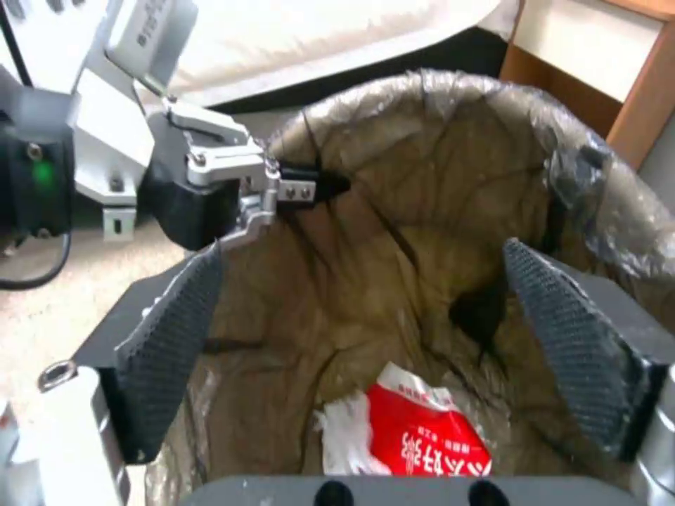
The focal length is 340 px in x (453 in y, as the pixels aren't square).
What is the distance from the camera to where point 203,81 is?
69.4cm

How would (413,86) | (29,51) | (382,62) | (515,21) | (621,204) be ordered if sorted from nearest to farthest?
1. (621,204)
2. (413,86)
3. (29,51)
4. (382,62)
5. (515,21)

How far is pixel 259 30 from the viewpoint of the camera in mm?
681

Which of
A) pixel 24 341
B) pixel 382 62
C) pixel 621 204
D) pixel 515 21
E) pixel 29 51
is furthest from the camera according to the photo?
pixel 515 21

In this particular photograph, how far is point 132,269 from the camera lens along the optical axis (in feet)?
2.45

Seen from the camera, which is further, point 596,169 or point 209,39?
point 209,39

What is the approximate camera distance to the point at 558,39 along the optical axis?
0.96 meters

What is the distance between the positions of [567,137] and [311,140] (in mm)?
132

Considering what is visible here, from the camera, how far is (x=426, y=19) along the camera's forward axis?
0.84 m

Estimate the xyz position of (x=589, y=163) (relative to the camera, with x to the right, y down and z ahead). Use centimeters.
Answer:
(11.9, -3.2, 16.0)

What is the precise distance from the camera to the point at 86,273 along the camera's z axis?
0.72m

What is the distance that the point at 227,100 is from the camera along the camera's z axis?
73.6 centimetres

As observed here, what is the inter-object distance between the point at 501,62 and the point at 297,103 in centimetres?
75.0

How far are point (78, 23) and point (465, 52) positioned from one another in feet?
3.12

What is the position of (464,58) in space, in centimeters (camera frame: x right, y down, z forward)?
(38.3, -44.6, 103.7)

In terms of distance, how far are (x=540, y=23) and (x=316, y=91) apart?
27.88 inches

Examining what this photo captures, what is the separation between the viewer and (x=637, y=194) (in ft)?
0.49

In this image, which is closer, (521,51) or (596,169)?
(596,169)

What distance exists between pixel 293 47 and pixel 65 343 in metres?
0.63

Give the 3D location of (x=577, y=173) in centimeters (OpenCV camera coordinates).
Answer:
(11.7, -2.9, 16.5)

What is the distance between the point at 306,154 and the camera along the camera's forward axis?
8.00 inches

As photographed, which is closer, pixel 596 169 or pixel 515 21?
pixel 596 169

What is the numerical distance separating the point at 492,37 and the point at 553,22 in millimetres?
164
